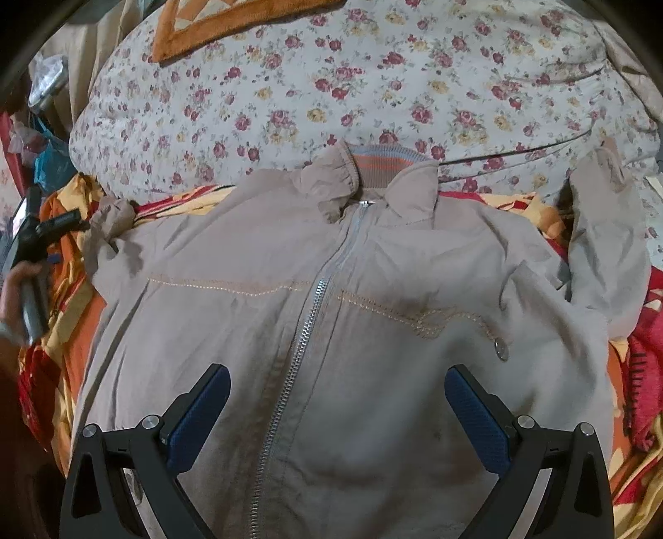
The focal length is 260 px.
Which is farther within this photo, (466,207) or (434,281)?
(466,207)

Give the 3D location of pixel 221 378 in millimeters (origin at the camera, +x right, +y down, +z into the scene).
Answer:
(-48, 36, 98)

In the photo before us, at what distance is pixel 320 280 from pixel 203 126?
0.368m

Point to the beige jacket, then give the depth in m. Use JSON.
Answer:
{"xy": [332, 332], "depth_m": 0.162}

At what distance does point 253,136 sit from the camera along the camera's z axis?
313 mm

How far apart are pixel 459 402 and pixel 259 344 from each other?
120 millimetres

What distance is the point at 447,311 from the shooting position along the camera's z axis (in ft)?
0.550

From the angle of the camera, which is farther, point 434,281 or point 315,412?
point 434,281

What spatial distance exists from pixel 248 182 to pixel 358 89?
0.196 metres

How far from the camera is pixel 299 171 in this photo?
0.949ft

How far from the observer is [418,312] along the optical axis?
173 mm

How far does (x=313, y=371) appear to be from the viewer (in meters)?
0.148

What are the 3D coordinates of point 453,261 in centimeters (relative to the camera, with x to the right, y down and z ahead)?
(10.3, -2.8, 20.2)

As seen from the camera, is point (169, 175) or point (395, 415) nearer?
point (395, 415)

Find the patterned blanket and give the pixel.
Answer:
[79,315]

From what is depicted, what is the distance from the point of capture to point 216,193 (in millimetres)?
356

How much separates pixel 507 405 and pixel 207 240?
0.945ft

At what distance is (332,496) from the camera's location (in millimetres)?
100

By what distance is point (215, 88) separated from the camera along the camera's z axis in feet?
0.952
